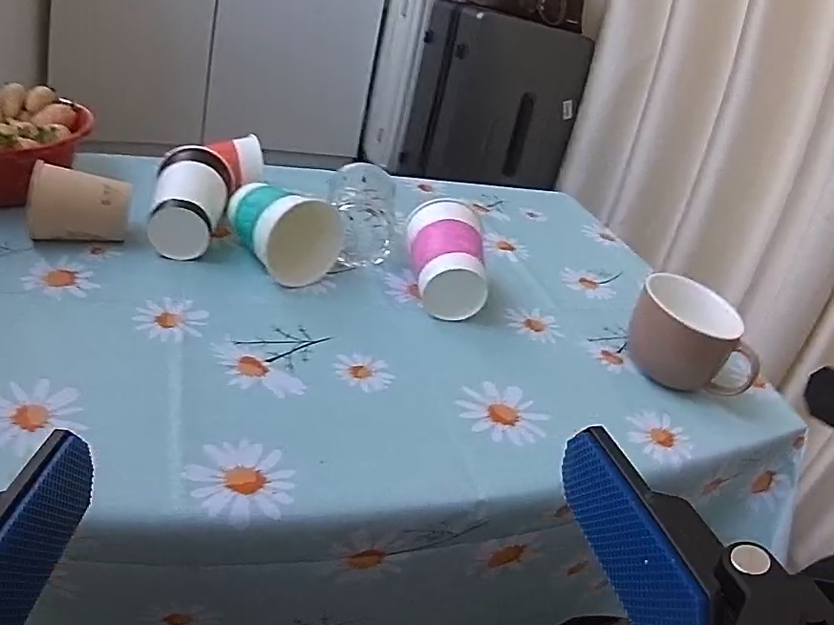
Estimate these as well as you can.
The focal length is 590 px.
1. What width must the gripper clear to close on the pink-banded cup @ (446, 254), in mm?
around 60 mm
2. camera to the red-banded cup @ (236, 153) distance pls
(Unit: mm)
around 565 mm
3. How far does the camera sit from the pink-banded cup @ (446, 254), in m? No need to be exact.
around 0.46 m
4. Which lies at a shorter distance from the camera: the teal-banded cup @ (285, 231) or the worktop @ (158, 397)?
the worktop
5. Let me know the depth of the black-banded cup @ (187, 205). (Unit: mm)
around 469 mm
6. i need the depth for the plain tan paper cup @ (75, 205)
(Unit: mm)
around 458 mm
